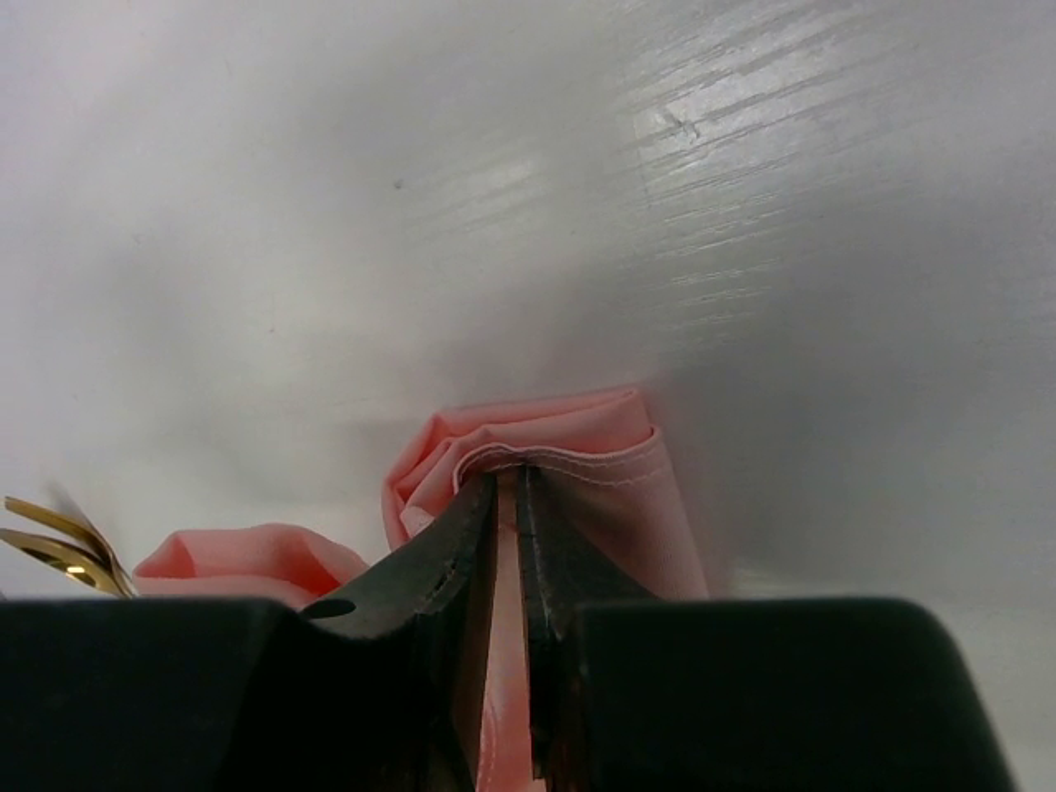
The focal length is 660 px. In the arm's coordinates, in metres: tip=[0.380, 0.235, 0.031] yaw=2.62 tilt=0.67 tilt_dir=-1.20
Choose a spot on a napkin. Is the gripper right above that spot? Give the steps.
Napkin: pixel (561, 454)
Spot straight below the gripper: (508, 485)
Offset right in the picture ≈ 0.014 m
Offset up in the picture ≈ 0.013 m
Picture right, in the arm's axes = (cos(yaw), sin(yaw)) = (cos(2.62), sin(2.62)) = (-0.867, 0.498)
Picture up, in the arm's axes = (-sin(yaw), cos(yaw)) = (-0.498, -0.867)
Move = offset right × picture right + offset up × picture up = 0.014 × (-0.867, 0.498) + 0.013 × (-0.498, -0.867) = (-0.019, -0.004) m
Target = tip + move = (0.380, 0.235) + (-0.019, -0.004) = (0.361, 0.231) m
Length of the move = √((-0.019)² + (-0.004)²) = 0.019 m
Lined up (within 0.02 m)? 0.019 < 0.02, so yes
